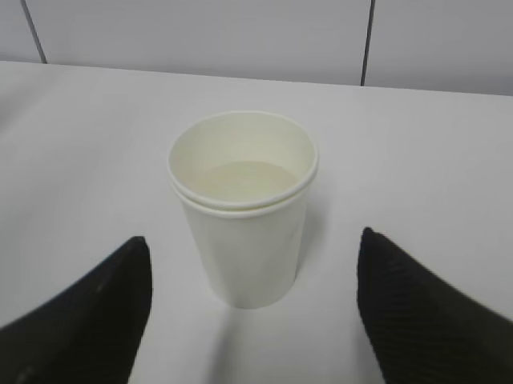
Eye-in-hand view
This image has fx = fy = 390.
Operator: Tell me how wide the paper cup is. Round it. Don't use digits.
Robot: six centimetres
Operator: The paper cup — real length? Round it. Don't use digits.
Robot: ten centimetres
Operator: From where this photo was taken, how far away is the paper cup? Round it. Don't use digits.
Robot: twenty-two centimetres
